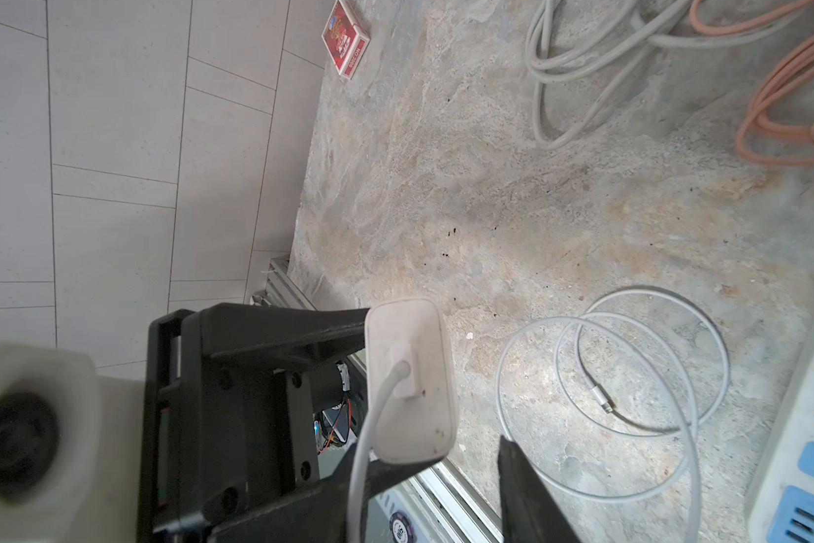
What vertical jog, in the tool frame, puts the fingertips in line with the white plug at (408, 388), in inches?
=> up 0.4
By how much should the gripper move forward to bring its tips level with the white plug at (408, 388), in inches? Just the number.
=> 0.5
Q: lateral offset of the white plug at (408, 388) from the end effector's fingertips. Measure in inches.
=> left 0.3
